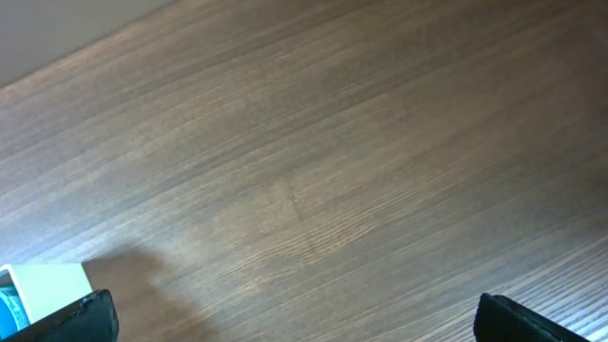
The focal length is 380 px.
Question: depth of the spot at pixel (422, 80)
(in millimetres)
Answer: 458

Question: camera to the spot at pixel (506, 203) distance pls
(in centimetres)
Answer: 41.7

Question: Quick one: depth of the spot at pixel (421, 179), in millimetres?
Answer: 429

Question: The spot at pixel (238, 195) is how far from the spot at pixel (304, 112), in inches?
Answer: 5.0

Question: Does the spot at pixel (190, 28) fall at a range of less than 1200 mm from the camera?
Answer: yes

